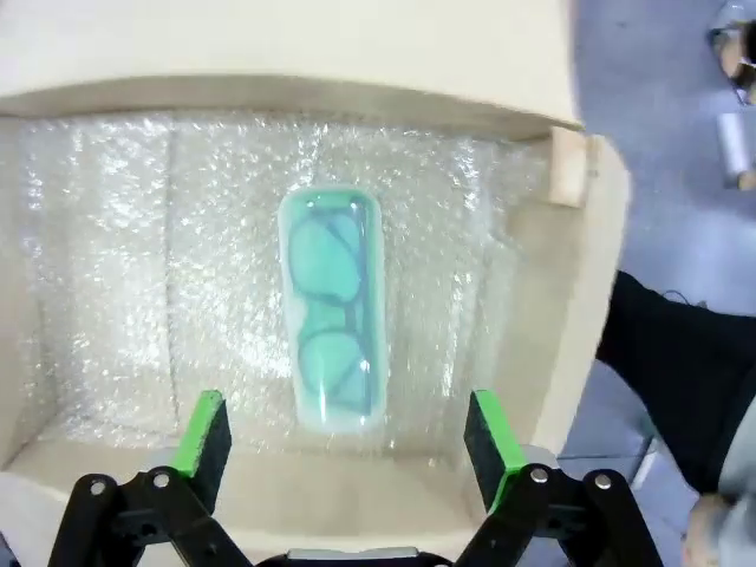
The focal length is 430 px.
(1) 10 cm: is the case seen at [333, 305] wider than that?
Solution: no
